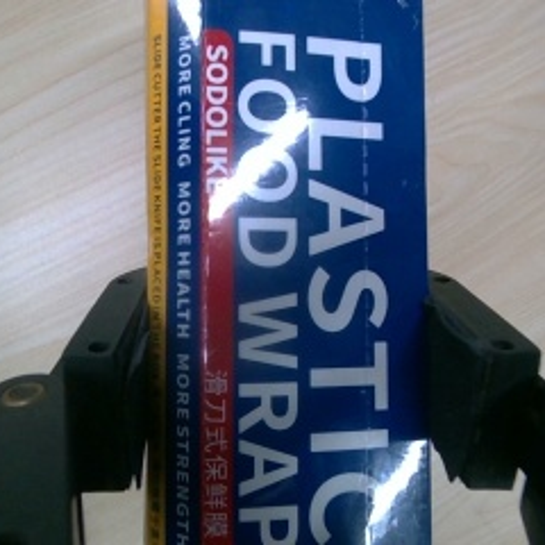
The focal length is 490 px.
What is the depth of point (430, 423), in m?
0.09
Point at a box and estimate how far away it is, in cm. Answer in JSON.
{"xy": [289, 448], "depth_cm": 8.3}
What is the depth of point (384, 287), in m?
0.09
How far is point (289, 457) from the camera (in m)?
0.08
